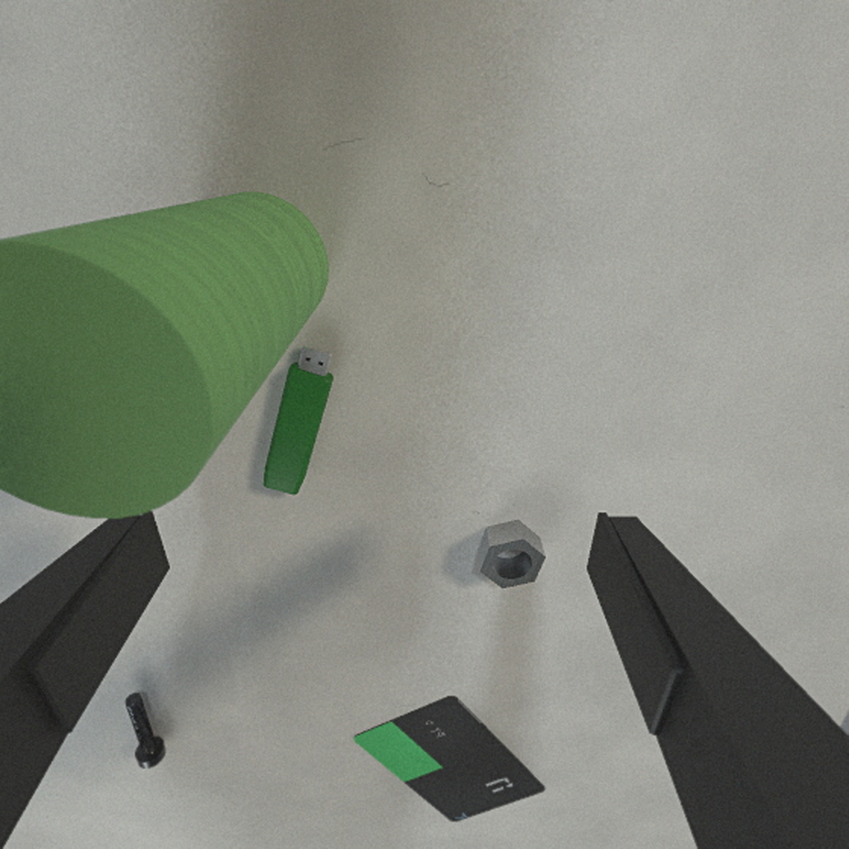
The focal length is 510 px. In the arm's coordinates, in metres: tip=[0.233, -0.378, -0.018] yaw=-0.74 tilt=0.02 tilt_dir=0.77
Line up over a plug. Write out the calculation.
Plug: at (297, 420)
Where the gripper would land: (389, 434)
Gap right in the picture ≈ -0.026 m
Gap up in the picture ≈ 0.008 m
Picture right, in the arm's axes = (cos(yaw), sin(yaw)) = (cos(-0.74), sin(-0.74)) = (0.738, -0.674)
Picture up, in the arm's axes = (-sin(yaw), cos(yaw)) = (0.674, 0.738)
Move = gap right × picture right + gap up × picture up = -0.026 × (0.738, -0.674) + 0.008 × (0.674, 0.738) = (-0.014, 0.023) m
New position = tip + move = (0.233, -0.378) + (-0.014, 0.023) = (0.219, -0.355) m
Length of the move = √((-0.014)² + 0.023²) = 0.027 m
Lined up before the move (within 0.02 m)? 0.027 ≥ 0.02, so no
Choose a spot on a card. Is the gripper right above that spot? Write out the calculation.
Card: at (451, 760)
Where the gripper would land: (389, 434)
Gap right in the picture ≈ 0.024 m
Gap up in the picture ≈ -0.170 m
Picture right, in the arm's axes = (cos(yaw), sin(yaw)) = (cos(-0.74), sin(-0.74)) = (0.738, -0.674)
Picture up, in the arm's axes = (-sin(yaw), cos(yaw)) = (0.674, 0.738)
Move = gap right × picture right + gap up × picture up = 0.024 × (0.738, -0.674) + (-0.170) × (0.674, 0.738) = (-0.097, -0.142) m
New position = tip + move = (0.233, -0.378) + (-0.097, -0.142) = (0.136, -0.520) m
Length of the move = √((-0.097)² + (-0.142)²) = 0.172 m
Lined up (within 0.02 m)? 0.172 ≥ 0.02, so no
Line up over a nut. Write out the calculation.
Nut: at (516, 564)
Where the gripper would land: (389, 434)
Gap right in the picture ≈ 0.043 m
Gap up in the picture ≈ -0.049 m
Picture right, in the arm's axes = (cos(yaw), sin(yaw)) = (cos(-0.74), sin(-0.74)) = (0.738, -0.674)
Picture up, in the arm's axes = (-sin(yaw), cos(yaw)) = (0.674, 0.738)
Move = gap right × picture right + gap up × picture up = 0.043 × (0.738, -0.674) + (-0.049) × (0.674, 0.738) = (-0.001, -0.065) m
New position = tip + move = (0.233, -0.378) + (-0.001, -0.065) = (0.232, -0.443) m
Length of the move = √((-0.001)² + (-0.065)²) = 0.065 m
Lined up before the move (within 0.02 m)? 0.065 ≥ 0.02, so no
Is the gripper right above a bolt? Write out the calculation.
Bolt: at (146, 736)
Where the gripper would land: (389, 434)
Gap right in the picture ≈ -0.106 m
Gap up in the picture ≈ -0.141 m
Picture right, in the arm's axes = (cos(yaw), sin(yaw)) = (cos(-0.74), sin(-0.74)) = (0.738, -0.674)
Picture up, in the arm's axes = (-sin(yaw), cos(yaw)) = (0.674, 0.738)
Move = gap right × picture right + gap up × picture up = -0.106 × (0.738, -0.674) + (-0.141) × (0.674, 0.738) = (-0.173, -0.033) m
New position = tip + move = (0.233, -0.378) + (-0.173, -0.033) = (0.060, -0.411) m
Length of the move = √((-0.173)² + (-0.033)²) = 0.176 m
Lined up (within 0.02 m)? 0.176 ≥ 0.02, so no
